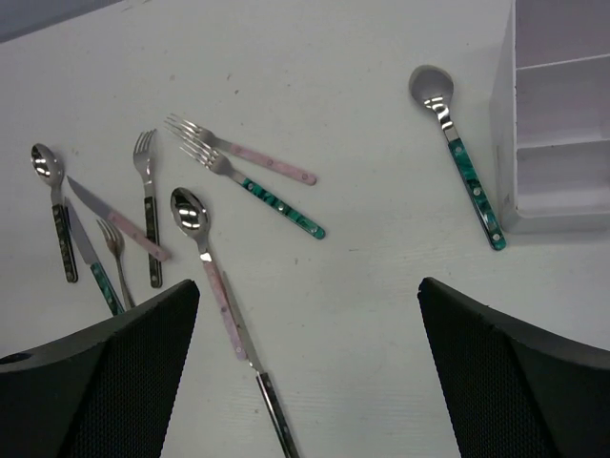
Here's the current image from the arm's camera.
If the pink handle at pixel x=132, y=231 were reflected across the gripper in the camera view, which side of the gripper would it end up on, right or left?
right
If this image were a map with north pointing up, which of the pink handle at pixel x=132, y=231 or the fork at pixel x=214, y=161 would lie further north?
the fork
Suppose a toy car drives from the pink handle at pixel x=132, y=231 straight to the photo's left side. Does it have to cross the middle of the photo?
no
